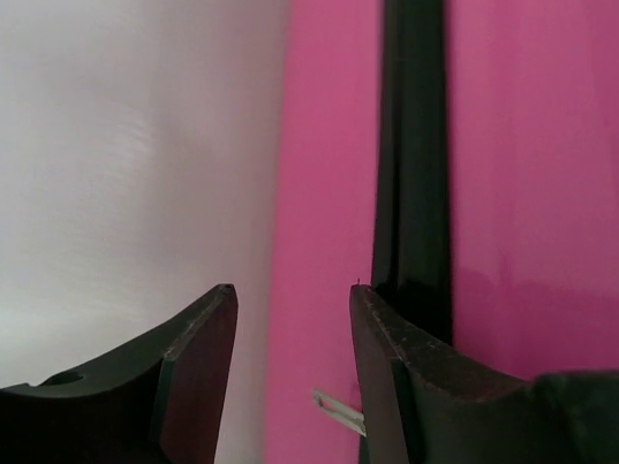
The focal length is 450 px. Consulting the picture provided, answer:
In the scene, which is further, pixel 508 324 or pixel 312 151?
pixel 312 151

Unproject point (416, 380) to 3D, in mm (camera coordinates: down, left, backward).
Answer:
(23, -17, -69)

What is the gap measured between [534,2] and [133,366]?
0.405 feet

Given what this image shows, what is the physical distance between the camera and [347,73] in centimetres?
17.1

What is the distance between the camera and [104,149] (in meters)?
0.197

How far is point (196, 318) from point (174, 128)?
0.129 metres

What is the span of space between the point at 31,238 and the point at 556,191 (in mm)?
187

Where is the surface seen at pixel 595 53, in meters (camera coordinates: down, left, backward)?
(-0.039, -0.063, -0.099)

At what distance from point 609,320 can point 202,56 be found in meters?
0.199

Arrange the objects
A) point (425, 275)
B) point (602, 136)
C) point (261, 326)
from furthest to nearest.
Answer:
1. point (261, 326)
2. point (425, 275)
3. point (602, 136)

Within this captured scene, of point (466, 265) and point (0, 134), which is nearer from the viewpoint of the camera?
point (466, 265)

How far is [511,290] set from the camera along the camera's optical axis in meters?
0.109

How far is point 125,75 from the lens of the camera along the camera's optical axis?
201 millimetres

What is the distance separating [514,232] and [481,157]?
0.023 metres

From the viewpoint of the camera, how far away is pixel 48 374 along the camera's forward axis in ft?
0.603

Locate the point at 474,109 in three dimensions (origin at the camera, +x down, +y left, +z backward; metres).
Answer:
(-0.034, -0.045, -0.124)

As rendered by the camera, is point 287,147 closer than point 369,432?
No

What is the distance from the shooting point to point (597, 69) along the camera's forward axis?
0.099m

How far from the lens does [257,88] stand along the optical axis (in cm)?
23.4

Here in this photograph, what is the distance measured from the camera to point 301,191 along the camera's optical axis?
0.198 m

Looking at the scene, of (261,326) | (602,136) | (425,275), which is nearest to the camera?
(602,136)

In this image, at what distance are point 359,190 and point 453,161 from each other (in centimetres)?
3.9

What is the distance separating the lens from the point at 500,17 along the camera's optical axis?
12.0 centimetres
